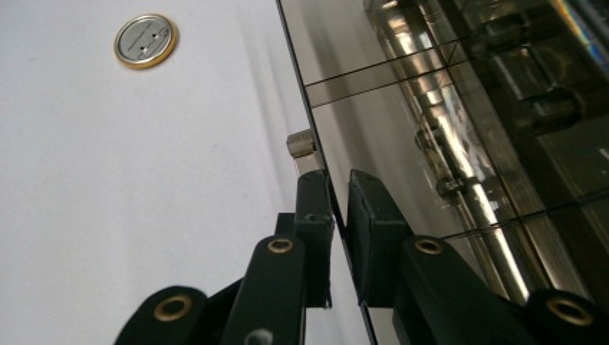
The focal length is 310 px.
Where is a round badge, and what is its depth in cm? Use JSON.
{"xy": [147, 38], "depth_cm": 21.3}
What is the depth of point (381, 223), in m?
0.072
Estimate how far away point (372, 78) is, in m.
0.185
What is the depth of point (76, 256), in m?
0.172
